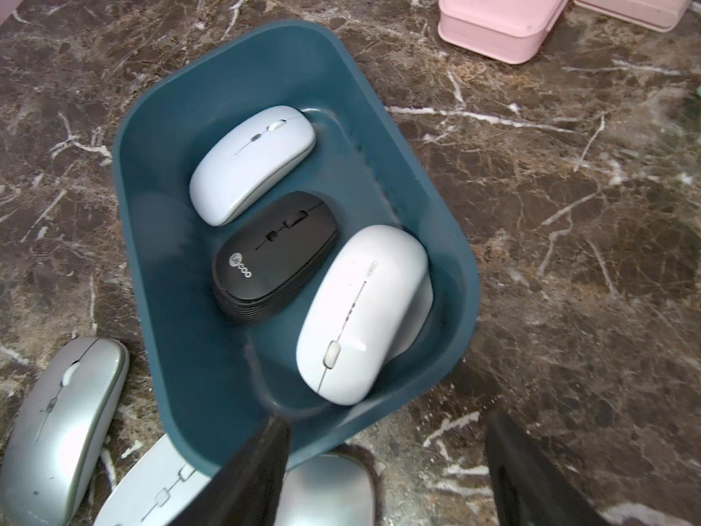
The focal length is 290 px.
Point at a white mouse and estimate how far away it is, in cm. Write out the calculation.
Pixel: (270, 141)
Opposite edges: (194, 207), (303, 114)
Size in the image = sqrt((303 - 194)^2 + (207 - 114)^2) = 143 px
True size ≈ 11.0 cm
Distance = focal length * true size / size in the image = 290 * 11.0 / 143 = 22.3 cm
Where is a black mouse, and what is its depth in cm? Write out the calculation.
Pixel: (273, 254)
Opposite edges: (220, 308), (326, 204)
Size in the image = sqrt((326 - 220)^2 + (308 - 204)^2) = 148 px
True size ≈ 9.6 cm
Distance = focal length * true size / size in the image = 290 * 9.6 / 148 = 18.8 cm
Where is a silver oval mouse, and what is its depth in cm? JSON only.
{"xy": [66, 413], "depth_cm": 19.0}
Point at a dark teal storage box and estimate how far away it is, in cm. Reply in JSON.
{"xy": [288, 62], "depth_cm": 22.6}
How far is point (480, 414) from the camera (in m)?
0.179
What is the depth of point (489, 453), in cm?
9.3
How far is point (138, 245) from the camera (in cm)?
17.1
